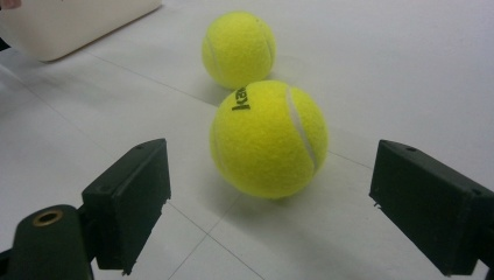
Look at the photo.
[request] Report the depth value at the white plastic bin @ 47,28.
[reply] 12.8 inches from the camera.
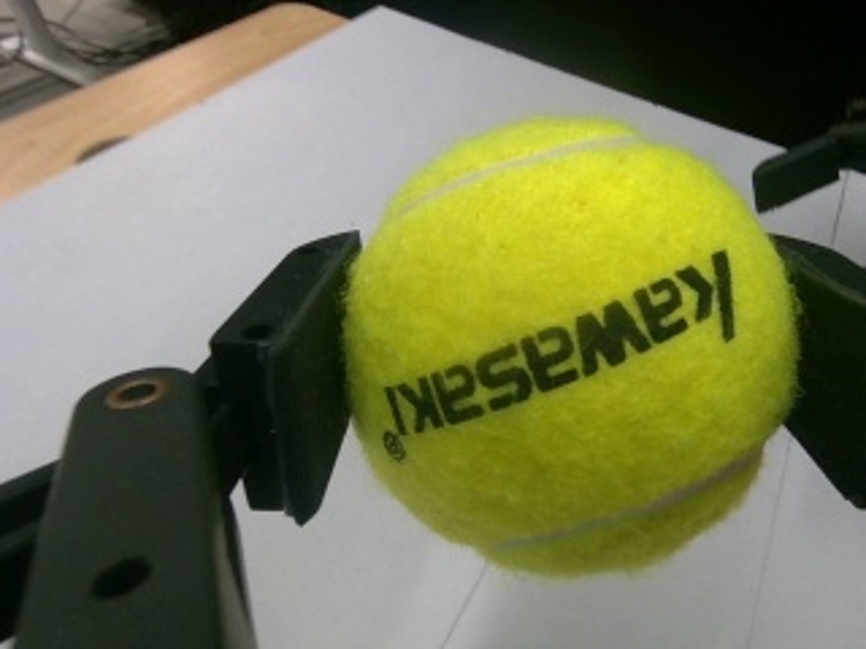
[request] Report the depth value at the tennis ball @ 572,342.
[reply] 2.2 inches from the camera.
